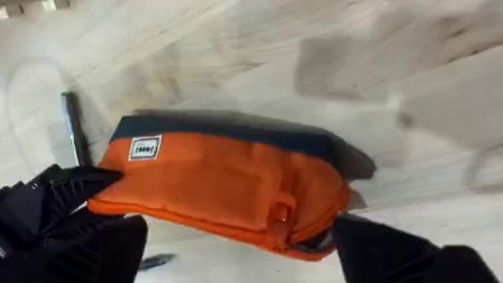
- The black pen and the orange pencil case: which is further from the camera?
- The black pen.
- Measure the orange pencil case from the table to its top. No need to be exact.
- 10 cm.
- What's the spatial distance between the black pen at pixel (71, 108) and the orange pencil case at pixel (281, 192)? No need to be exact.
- 27 cm.
